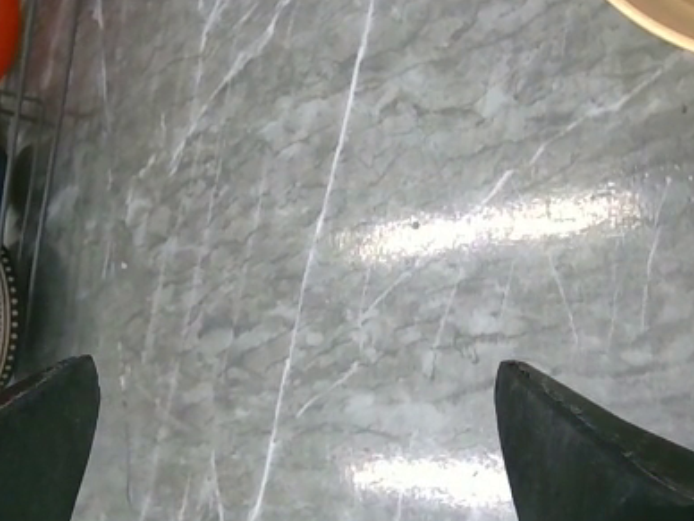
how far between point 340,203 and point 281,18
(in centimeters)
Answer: 9.8 centimeters
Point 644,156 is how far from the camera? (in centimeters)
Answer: About 24.3 centimeters.
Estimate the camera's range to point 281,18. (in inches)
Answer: 13.5 inches or so.
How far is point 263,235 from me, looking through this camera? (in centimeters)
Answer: I'd say 34.9 centimeters.
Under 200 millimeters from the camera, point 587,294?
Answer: No
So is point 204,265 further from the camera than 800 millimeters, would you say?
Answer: No
